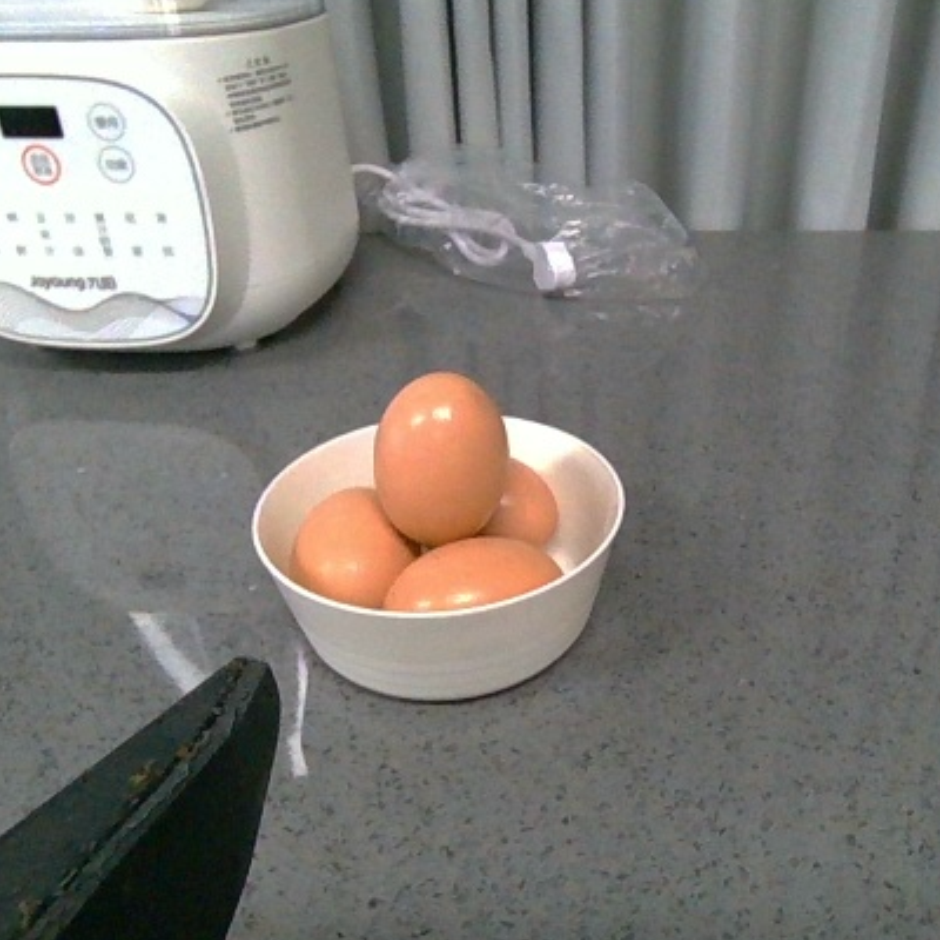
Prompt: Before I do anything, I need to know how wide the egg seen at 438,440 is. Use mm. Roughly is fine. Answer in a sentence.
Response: The estimated width of the egg seen at 438,440 is 40 mm.

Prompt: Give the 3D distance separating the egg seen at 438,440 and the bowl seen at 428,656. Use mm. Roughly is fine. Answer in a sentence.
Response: The vector from the egg seen at 438,440 to the bowl seen at 428,656 has a length of 64 mm.

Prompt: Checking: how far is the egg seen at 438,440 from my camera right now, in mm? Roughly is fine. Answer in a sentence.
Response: The photo places the egg seen at 438,440 at a depth of 281 mm.

